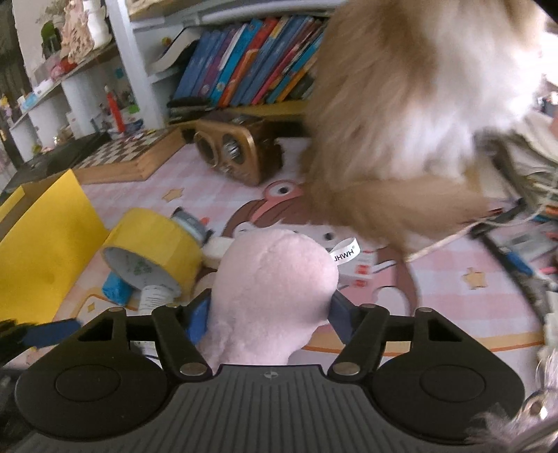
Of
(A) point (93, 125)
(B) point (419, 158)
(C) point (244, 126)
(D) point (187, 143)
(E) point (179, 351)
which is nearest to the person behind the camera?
(E) point (179, 351)

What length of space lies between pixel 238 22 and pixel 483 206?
53.4 cm

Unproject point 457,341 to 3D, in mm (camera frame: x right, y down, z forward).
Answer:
(60, 35, 61)

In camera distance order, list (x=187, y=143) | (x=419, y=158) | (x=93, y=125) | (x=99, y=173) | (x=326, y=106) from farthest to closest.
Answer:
(x=93, y=125), (x=187, y=143), (x=99, y=173), (x=326, y=106), (x=419, y=158)

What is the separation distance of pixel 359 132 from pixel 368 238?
4.21 inches

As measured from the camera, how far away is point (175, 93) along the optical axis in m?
0.542

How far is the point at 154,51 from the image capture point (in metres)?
0.484

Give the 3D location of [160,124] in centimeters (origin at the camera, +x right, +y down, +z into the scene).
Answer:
(-24.9, -24.8, 52.8)

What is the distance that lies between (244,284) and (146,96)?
1.804ft

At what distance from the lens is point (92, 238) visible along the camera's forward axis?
0.307m

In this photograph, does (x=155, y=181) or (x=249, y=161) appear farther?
(x=155, y=181)

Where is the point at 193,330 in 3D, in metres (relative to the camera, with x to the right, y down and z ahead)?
(-0.031, 0.040, 0.098)

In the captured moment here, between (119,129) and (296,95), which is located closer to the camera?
(296,95)

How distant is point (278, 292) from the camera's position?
0.116 metres

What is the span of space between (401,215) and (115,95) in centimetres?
96.1

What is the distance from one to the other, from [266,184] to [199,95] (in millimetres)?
350

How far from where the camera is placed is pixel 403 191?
24.5cm

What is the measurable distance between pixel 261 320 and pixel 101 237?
12.61 inches

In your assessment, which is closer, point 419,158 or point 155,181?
point 419,158

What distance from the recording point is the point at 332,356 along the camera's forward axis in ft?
0.568

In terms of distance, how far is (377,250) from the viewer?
0.237 m

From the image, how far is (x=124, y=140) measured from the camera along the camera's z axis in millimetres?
537

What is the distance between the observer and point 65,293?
10.16 inches
